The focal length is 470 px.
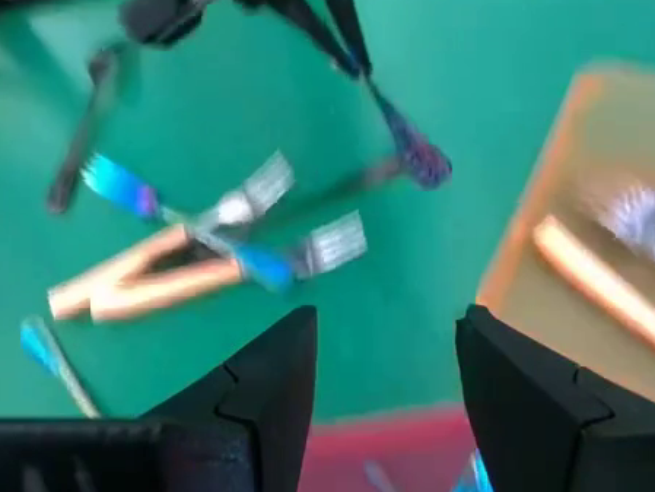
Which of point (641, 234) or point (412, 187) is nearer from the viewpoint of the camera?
point (641, 234)

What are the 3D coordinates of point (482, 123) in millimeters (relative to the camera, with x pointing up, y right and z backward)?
(94, 119, -358)

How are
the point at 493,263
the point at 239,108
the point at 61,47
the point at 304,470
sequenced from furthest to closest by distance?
1. the point at 61,47
2. the point at 239,108
3. the point at 493,263
4. the point at 304,470

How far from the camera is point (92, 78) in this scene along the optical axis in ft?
1.492

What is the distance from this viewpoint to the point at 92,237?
38.2cm

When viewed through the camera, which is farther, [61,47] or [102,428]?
[61,47]

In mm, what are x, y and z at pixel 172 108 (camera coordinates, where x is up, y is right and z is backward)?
(124, -139, -431)

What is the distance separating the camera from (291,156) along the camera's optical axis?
380 millimetres

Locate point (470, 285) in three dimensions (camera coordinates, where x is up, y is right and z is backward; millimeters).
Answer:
(-26, 93, -304)

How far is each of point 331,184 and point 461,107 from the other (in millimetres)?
120

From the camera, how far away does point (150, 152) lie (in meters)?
0.412

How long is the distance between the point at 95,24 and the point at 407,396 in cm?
49.8

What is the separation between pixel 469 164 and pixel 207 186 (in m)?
0.204

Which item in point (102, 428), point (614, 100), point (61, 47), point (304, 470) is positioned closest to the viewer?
point (102, 428)

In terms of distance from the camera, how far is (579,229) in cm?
30.3

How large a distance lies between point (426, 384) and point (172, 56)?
38.6 centimetres

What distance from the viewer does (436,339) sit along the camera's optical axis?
11.54 inches

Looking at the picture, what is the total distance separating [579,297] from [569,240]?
0.036 metres

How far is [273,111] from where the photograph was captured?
1.329 feet

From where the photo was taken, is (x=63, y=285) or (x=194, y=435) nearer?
(x=194, y=435)

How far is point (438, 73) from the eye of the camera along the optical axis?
38.9cm

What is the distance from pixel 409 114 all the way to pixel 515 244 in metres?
0.136

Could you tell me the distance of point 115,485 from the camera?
1.41 inches
